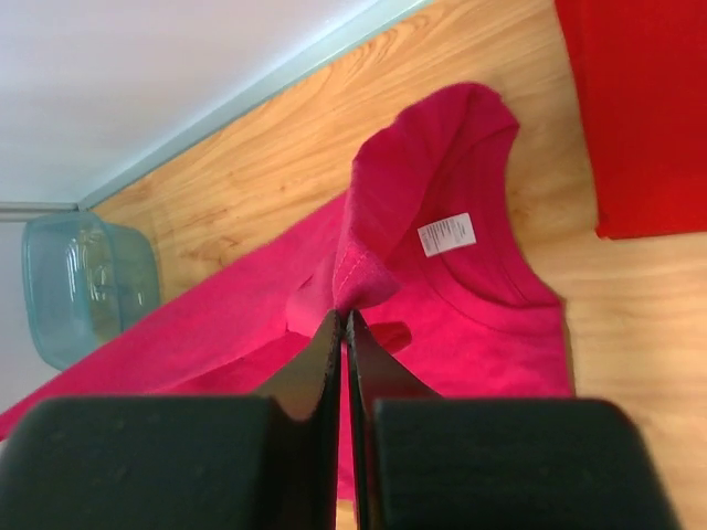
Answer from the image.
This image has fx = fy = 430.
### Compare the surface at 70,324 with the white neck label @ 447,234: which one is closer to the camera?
The white neck label @ 447,234

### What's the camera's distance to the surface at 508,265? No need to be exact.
32 cm

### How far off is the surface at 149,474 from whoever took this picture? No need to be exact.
3 cm

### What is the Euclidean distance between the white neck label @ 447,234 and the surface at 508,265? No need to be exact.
5 cm

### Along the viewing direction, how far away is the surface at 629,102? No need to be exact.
23 cm

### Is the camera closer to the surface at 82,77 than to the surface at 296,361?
No

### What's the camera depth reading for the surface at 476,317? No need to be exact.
33 cm

